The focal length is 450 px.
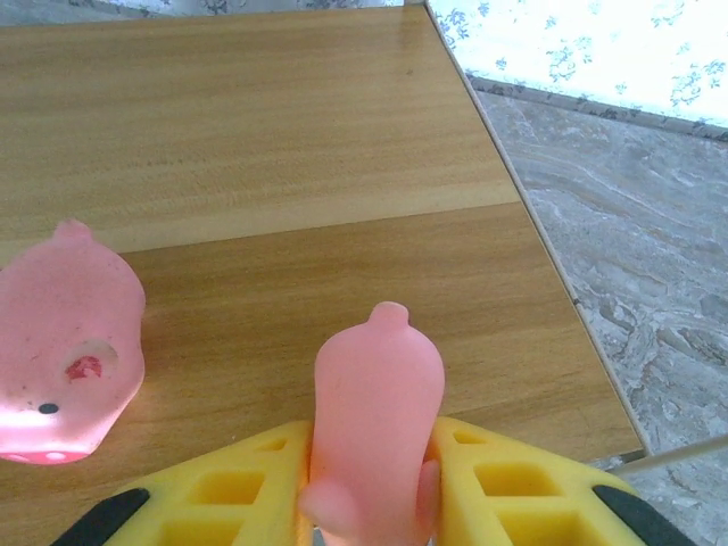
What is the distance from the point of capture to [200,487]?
2.72 inches

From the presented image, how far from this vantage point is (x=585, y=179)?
0.377 meters

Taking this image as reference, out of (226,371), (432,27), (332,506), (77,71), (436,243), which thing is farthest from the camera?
(432,27)

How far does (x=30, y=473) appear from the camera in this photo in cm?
9.5

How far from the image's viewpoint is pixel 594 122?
41.4 cm

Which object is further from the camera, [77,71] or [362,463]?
[77,71]

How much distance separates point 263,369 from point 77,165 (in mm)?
93

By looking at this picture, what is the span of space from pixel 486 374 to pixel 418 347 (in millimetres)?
37

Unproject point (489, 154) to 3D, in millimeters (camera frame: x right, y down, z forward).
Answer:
(43, -42, 155)

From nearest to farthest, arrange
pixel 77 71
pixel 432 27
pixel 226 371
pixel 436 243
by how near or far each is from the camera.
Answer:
1. pixel 226 371
2. pixel 436 243
3. pixel 77 71
4. pixel 432 27

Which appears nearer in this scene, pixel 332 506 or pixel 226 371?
pixel 332 506

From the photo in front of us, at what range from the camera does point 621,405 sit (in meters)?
0.111

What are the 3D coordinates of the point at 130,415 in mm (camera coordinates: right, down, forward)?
(-55, 33, 103)

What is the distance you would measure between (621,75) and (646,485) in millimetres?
356

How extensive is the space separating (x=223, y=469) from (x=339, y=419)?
0.021 meters

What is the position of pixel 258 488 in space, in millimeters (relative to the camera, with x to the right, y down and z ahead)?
(-17, 34, 71)

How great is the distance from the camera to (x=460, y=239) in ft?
0.444

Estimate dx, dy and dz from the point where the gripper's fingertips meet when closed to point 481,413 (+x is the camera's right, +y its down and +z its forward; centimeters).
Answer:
(2.7, -0.1, 1.5)

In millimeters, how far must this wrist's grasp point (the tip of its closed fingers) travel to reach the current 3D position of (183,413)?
45

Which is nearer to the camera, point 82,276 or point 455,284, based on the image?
point 82,276

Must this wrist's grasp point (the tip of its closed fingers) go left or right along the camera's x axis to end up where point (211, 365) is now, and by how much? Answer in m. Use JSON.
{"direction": "left", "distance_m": 0.040}

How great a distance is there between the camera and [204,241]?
129 mm

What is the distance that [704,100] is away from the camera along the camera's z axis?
0.415 metres

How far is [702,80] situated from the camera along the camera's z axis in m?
0.401

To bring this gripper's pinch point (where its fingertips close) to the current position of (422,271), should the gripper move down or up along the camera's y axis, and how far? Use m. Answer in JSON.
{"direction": "up", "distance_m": 0.036}

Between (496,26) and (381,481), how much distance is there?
0.433 m

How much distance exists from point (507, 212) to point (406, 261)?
0.128 feet
